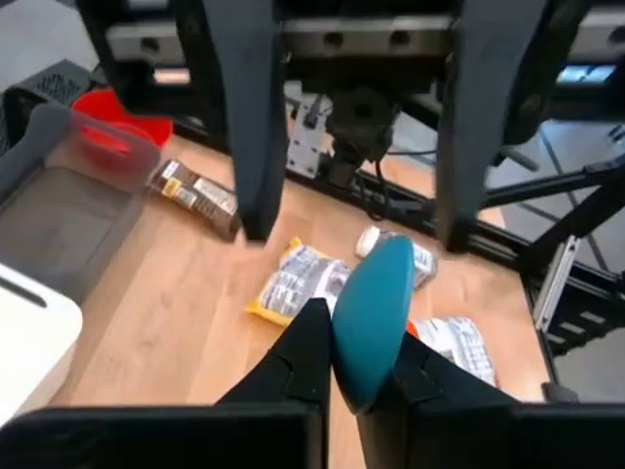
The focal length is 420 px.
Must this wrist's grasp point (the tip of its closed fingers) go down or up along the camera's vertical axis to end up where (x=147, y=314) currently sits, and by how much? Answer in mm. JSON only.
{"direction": "down", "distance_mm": 61}

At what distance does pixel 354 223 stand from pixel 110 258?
346mm

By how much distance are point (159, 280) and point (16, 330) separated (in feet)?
0.515

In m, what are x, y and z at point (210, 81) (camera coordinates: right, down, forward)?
(-0.032, -0.047, 0.129)

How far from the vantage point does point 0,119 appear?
839 millimetres

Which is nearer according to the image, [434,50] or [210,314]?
[434,50]

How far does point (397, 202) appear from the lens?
26.48 inches

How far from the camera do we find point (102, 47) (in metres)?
0.137

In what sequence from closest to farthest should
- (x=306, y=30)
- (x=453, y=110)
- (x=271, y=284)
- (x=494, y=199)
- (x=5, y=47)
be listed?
(x=453, y=110), (x=306, y=30), (x=271, y=284), (x=494, y=199), (x=5, y=47)

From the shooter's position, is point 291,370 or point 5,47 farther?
point 5,47

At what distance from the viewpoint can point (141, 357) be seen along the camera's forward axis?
0.388 meters

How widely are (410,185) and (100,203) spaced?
0.507 metres

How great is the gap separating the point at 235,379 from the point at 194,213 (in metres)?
0.213

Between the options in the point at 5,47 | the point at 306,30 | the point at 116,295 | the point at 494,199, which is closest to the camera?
the point at 306,30

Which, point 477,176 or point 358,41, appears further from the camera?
point 358,41

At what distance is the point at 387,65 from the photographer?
5.56 inches

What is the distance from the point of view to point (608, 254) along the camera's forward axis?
8.615 ft

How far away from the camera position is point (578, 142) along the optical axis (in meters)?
3.601

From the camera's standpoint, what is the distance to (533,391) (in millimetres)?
566

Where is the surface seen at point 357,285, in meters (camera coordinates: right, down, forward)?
(0.009, 0.010, 0.086)

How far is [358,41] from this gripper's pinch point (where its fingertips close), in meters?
0.082

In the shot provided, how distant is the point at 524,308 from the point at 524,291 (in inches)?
1.51

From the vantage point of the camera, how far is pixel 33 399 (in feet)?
0.926

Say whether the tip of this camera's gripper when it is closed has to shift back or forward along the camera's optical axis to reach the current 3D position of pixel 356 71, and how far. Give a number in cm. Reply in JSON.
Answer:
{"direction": "forward", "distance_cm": 3.4}

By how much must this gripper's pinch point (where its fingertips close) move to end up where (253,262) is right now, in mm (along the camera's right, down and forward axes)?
(-78, 14, 404)

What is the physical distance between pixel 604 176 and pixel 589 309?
28.9 cm

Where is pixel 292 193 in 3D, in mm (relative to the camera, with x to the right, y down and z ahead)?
(-30, -60, 622)
